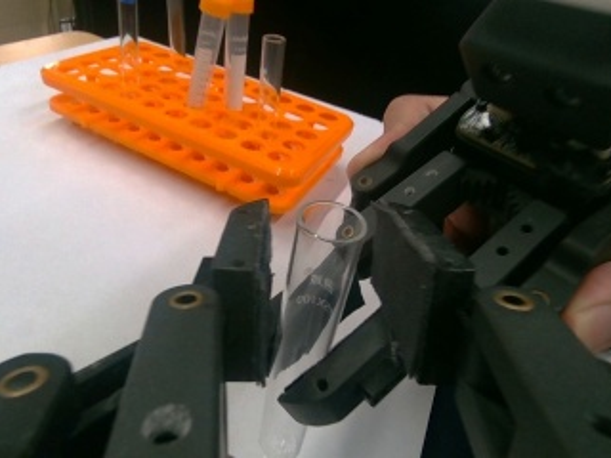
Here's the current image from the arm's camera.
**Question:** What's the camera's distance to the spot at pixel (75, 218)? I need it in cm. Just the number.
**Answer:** 27.1

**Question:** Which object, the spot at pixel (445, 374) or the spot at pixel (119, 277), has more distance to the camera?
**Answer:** spot at pixel (119, 277)

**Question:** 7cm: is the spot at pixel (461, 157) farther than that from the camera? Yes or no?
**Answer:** Yes.

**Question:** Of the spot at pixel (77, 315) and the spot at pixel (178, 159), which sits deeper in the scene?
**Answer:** spot at pixel (178, 159)

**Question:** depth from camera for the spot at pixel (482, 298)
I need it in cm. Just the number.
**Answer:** 7.2

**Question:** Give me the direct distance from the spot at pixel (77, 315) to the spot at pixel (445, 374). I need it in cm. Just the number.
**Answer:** 20.2

